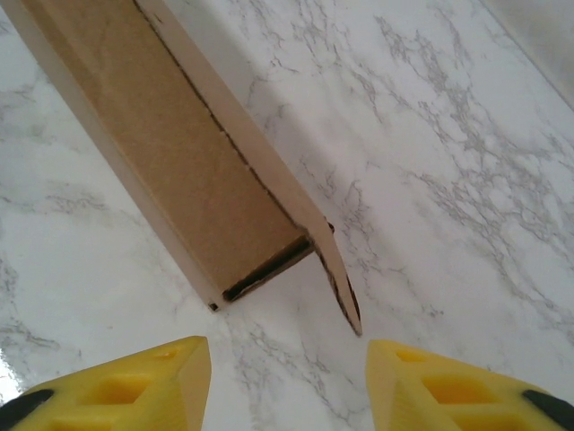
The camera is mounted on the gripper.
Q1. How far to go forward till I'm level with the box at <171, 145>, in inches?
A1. 2.4 in in the pointing direction.

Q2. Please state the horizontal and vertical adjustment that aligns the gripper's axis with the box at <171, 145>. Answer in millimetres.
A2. The gripper should go 45 mm left and 41 mm up.

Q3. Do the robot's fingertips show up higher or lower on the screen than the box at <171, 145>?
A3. The robot's fingertips are lower in the picture.

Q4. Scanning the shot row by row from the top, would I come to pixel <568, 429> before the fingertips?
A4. No.

